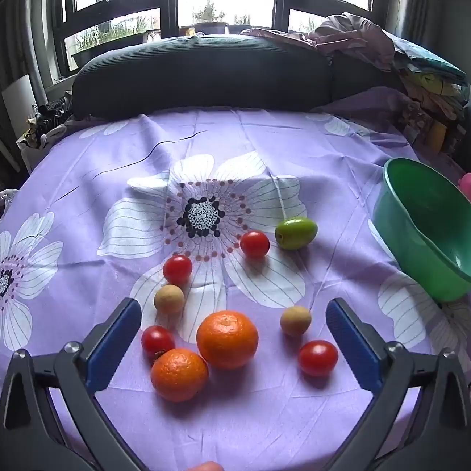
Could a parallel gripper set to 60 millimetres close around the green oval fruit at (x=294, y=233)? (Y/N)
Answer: Y
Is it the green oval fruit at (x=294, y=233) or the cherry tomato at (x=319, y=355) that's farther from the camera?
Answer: Farther: the green oval fruit
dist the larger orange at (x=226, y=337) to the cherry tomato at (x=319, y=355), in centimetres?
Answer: Roughly 6.9 centimetres.
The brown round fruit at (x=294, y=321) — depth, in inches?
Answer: Somewhere near 6.3 inches.
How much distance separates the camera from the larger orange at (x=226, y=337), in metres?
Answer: It's 0.137 metres away.
